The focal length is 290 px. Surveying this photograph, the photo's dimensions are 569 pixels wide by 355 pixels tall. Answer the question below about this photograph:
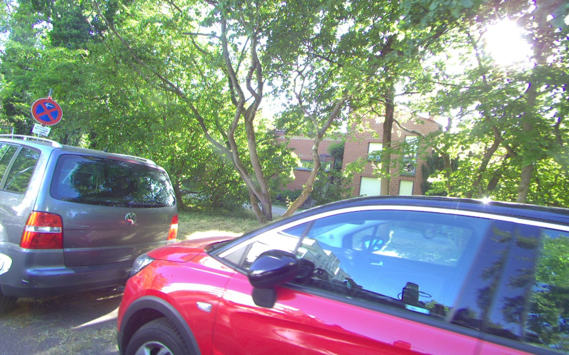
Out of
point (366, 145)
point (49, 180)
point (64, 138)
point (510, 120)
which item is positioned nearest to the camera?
point (49, 180)

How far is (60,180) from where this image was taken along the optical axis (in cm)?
263

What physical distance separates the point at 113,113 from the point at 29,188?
5943 mm

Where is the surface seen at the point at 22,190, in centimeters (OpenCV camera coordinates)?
(-241, 5, 269)

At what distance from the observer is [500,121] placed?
4079 millimetres

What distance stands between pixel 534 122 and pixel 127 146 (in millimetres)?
9073

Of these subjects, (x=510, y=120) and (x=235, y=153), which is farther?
(x=235, y=153)

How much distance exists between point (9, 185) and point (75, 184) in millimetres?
701

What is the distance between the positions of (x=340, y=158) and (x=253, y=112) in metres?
15.4

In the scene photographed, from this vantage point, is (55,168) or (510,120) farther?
(510,120)

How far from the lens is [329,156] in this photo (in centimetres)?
2301

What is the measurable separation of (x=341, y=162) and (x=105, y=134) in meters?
16.3

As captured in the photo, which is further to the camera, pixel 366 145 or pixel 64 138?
pixel 366 145

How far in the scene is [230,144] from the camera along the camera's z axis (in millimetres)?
9627

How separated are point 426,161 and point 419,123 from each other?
2.26 feet

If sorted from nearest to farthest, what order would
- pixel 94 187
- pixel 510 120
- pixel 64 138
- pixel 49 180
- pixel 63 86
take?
1. pixel 49 180
2. pixel 94 187
3. pixel 510 120
4. pixel 63 86
5. pixel 64 138

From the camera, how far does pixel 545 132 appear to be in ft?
13.0

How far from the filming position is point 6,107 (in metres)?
12.9

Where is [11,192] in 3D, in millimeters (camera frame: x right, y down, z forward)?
(-2557, 61, 2723)

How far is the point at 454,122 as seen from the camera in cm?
467

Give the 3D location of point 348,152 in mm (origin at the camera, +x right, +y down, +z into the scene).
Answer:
(4323, -2197, 20291)

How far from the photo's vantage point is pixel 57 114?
274 inches

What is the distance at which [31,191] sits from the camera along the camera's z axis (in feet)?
8.25
